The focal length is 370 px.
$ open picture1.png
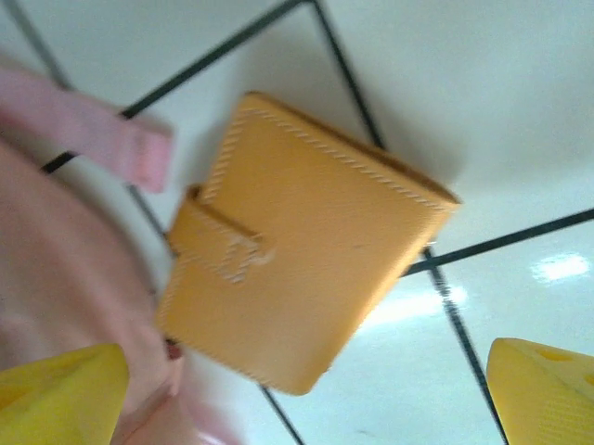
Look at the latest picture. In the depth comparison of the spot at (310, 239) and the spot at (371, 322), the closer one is the spot at (310, 239).
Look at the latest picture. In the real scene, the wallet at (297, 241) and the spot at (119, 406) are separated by 6.7 centimeters, point to point.
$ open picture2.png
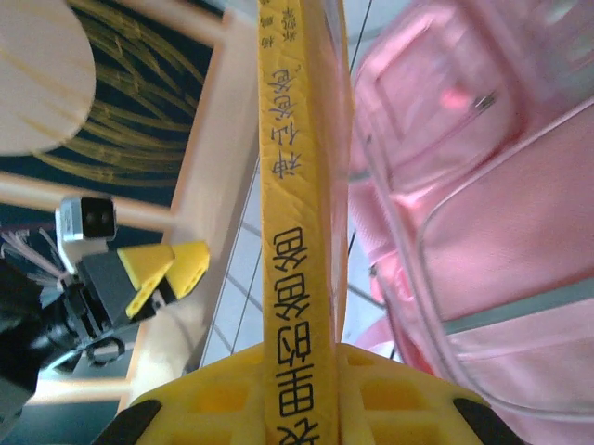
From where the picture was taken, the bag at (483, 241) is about 23.5 centimeters away.
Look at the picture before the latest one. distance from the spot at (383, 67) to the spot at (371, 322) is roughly 9.8 centimeters
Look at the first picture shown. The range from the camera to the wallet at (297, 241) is 12.0 centimeters.
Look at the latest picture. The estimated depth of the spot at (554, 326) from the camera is 19.0 centimeters.
